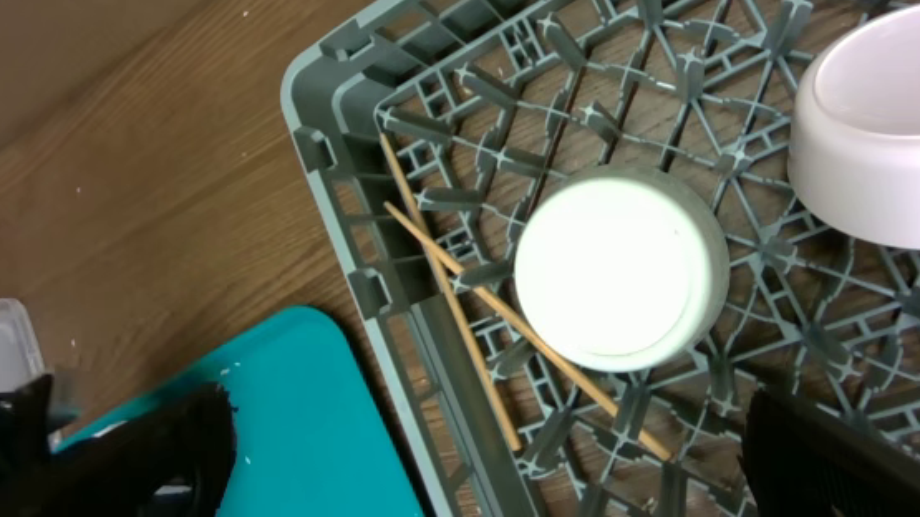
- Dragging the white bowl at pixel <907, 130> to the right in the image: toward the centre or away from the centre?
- Away from the centre.
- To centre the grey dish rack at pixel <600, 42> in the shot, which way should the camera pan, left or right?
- Right.
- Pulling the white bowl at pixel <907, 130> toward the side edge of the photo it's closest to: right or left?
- Right.
